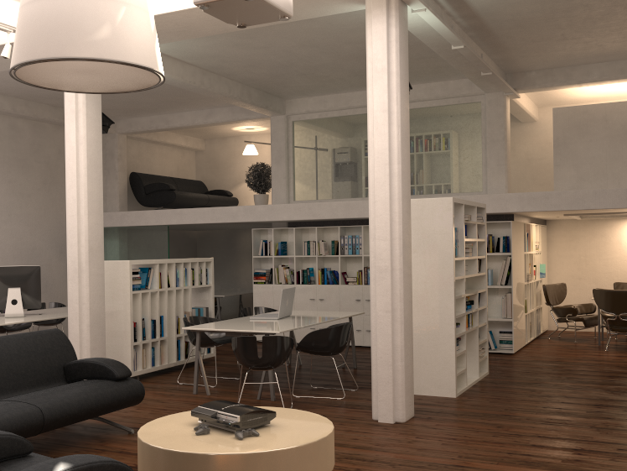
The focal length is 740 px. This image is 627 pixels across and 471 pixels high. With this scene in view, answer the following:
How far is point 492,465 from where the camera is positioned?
6.91m

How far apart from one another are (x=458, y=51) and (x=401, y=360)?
521 cm

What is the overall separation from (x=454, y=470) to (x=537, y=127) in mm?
12877

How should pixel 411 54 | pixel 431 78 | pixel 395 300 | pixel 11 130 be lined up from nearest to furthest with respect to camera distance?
pixel 395 300
pixel 411 54
pixel 431 78
pixel 11 130

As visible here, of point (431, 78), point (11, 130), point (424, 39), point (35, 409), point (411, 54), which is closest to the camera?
point (35, 409)

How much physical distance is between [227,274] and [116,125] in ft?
18.4

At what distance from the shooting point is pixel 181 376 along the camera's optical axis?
472 inches

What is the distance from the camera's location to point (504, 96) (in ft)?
47.4

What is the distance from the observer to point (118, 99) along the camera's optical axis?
631 inches

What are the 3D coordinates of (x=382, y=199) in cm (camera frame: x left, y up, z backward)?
(-80, 42, -868)

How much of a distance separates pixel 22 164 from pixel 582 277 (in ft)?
42.6

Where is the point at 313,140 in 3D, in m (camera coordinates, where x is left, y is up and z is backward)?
(0.01, 2.08, -16.38)

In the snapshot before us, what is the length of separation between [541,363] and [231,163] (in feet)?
38.4

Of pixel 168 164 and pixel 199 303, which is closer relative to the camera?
pixel 199 303

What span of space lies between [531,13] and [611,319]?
6.45m

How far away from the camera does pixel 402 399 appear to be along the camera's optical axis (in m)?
8.64

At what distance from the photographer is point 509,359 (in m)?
13.3

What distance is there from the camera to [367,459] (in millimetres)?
7143

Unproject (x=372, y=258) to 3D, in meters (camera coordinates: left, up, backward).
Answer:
(-0.70, -0.27, -8.80)

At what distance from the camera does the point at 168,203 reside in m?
18.6

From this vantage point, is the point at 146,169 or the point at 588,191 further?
the point at 146,169

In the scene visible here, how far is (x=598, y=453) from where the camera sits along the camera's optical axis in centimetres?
727

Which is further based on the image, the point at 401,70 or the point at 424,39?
the point at 424,39
